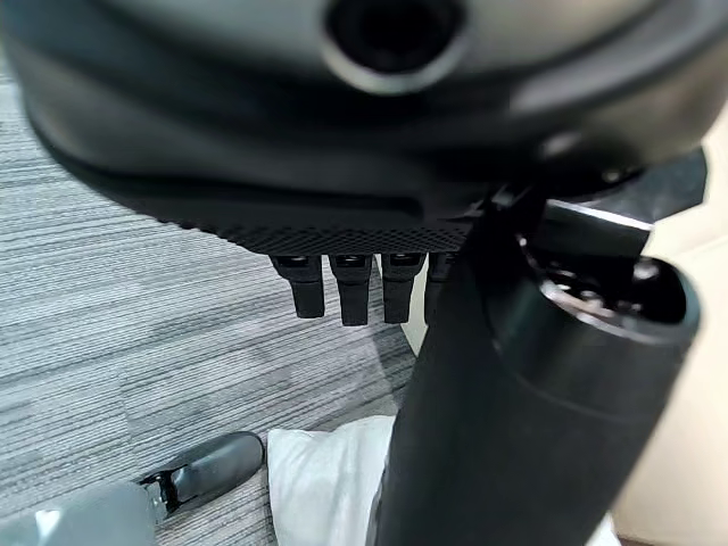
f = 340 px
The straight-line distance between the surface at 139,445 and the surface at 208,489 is 117 mm.
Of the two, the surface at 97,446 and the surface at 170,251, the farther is the surface at 170,251.
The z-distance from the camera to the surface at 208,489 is 427 mm.
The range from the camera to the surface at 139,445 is 456 mm.
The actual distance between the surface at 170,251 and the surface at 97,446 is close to 275 mm.
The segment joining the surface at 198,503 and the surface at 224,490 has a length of 35 mm.
